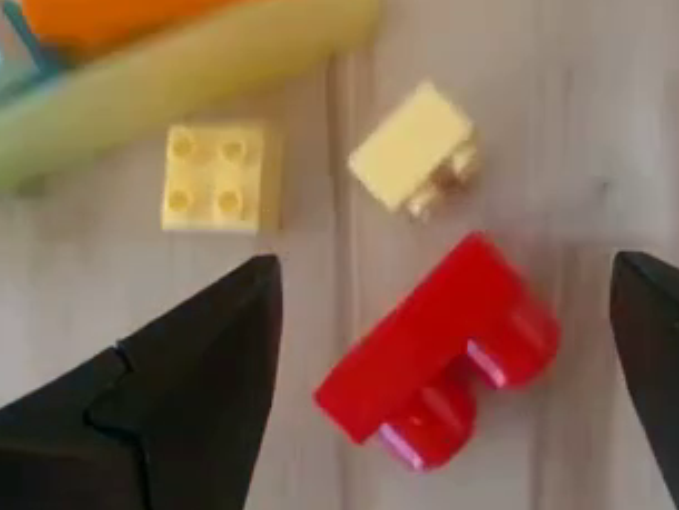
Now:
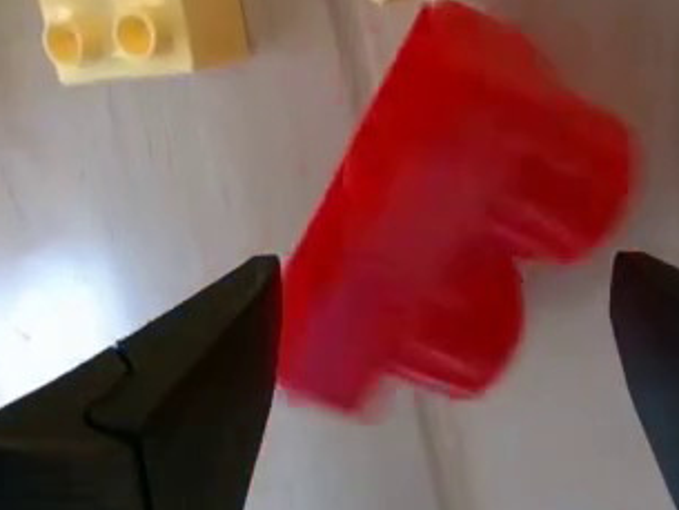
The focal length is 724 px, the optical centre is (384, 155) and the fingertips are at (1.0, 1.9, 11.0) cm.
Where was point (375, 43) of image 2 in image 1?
[361, 239]
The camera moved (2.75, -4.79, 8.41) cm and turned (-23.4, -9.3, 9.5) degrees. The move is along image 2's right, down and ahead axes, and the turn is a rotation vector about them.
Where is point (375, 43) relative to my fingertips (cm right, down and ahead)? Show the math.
Match in image 1: (361, 239)
Lens distortion: small
With the camera's turn undone = (361, 239) rotated by (23.4, 9.3, -9.5) degrees = (471, -71)
Disparity in y = -71 - 43 = -114 px
Pixels from centre = -71 - 155 = -226 px
Depth = (focal length * move down - pixels from centre * move ahead) / disparity = (724 * (-4.79) - (-226) * 8.41) / (-114) = (-3467.96 - (-1900.66)) / (-114) = -1567.3 / (-114) = 13.7 cm
Right of the camera = (x - centre x) * depth / focal length = (375 - 384) * 13.7 / 724 = -0.2 cm
Down from the camera = (y - centre y) * depth / focal length = (43 - 155) * 13.7 / 724 = -2.1 cm
Offset = (right, down, depth) - fingertips = (-0.2, -2.1, 13.7) - (1.0, 1.9, 11.0) = (-1.2, -4.0, 2.7) cm
If I closed now, would that point be between the fingertips? no
